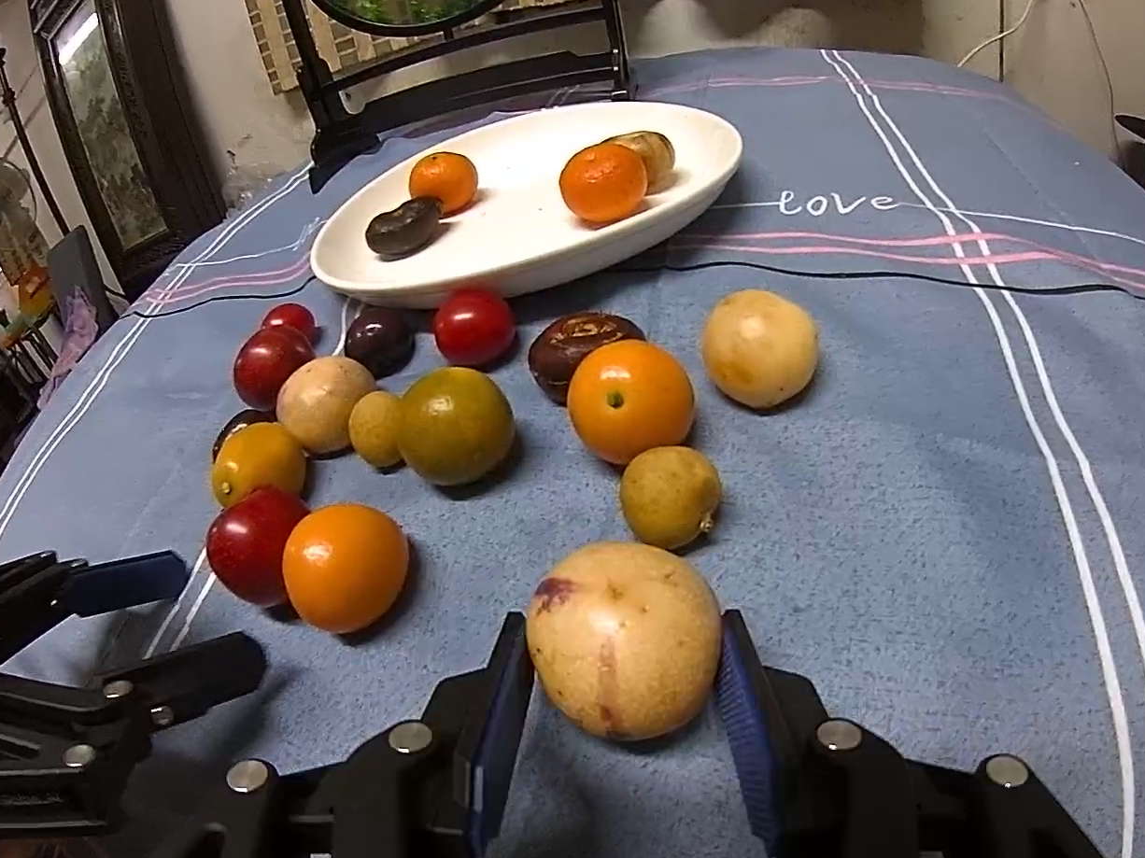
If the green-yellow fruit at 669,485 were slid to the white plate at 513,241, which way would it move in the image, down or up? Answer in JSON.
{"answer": "up"}
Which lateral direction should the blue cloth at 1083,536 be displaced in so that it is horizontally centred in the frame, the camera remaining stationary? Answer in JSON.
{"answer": "left"}
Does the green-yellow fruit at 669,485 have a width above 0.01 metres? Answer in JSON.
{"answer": true}
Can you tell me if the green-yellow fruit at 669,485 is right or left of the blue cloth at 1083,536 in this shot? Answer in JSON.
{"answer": "left"}
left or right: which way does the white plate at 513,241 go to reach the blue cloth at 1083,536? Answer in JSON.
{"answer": "right"}
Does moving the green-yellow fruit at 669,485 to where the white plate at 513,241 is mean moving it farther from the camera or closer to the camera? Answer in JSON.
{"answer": "farther"}
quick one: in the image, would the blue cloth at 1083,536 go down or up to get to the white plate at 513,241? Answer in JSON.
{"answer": "up"}
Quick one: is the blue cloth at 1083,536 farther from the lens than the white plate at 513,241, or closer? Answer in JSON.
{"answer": "closer"}
